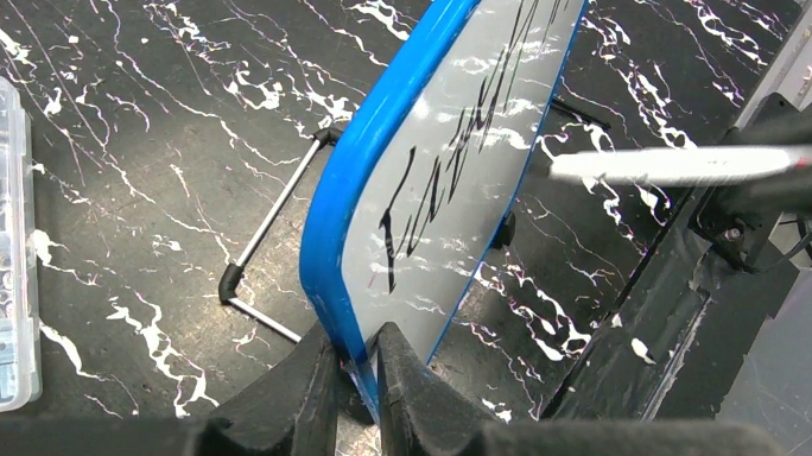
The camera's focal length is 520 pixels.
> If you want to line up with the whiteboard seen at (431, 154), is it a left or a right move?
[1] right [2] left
1
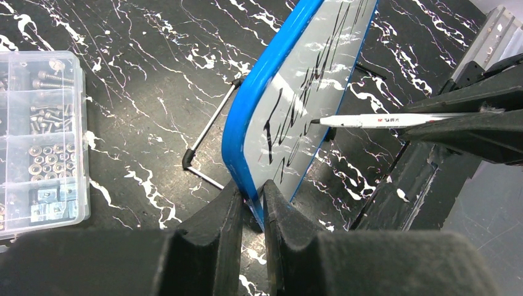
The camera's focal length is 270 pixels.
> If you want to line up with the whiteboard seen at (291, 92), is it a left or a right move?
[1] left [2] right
2
